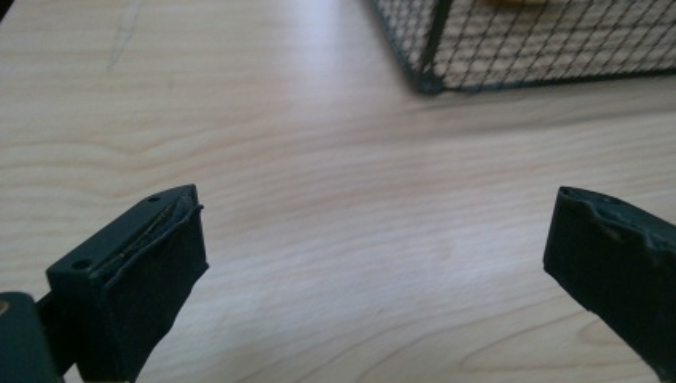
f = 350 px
(1) Say the depth of point (402, 88).
Solution: 0.208 m.
(2) the depth at point (577, 315)?
Solution: 0.136 m.
(3) Please tell me the depth of point (184, 252) as seen from the camera.
Solution: 0.077 m.
(4) Find the difference in distance from the camera, point (152, 55) versus point (418, 332).
Solution: 0.081 m.
(5) please estimate depth for point (67, 205)
Solution: 0.148 m.
(6) Can you measure point (632, 131) to point (152, 55)?
Solution: 0.289 m.
